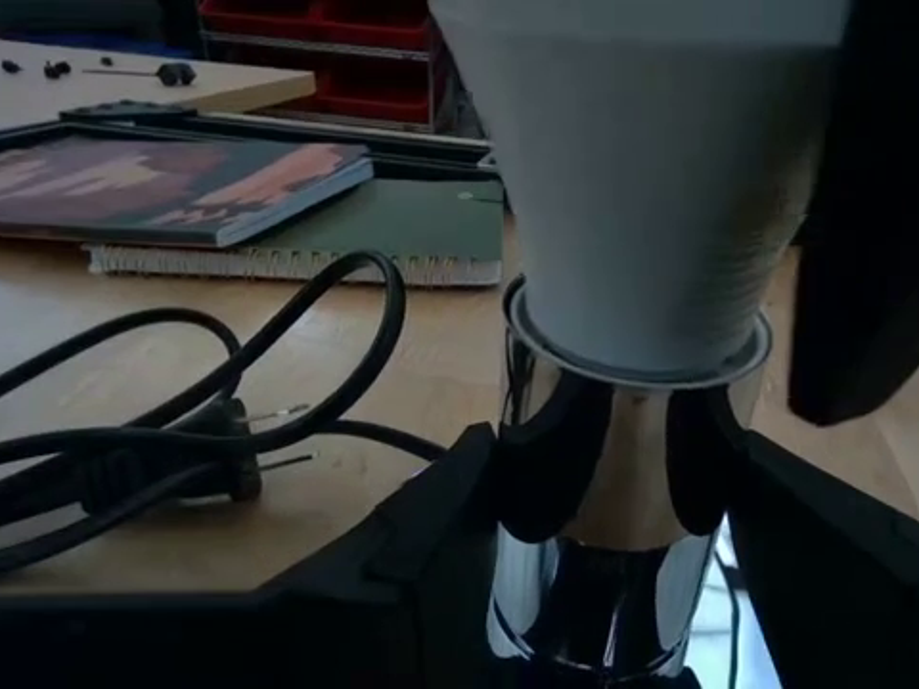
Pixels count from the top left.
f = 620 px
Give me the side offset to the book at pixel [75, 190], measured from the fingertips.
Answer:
24.3 cm to the left.
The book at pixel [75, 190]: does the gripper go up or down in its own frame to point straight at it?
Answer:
Up.
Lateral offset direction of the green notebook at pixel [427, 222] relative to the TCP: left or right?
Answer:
Left.
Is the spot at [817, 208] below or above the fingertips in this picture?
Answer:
Above.
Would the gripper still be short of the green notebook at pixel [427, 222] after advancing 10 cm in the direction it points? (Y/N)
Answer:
Y.
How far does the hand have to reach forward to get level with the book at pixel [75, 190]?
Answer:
About 20.8 cm.
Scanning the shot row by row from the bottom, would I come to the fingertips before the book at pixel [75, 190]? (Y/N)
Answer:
Y.
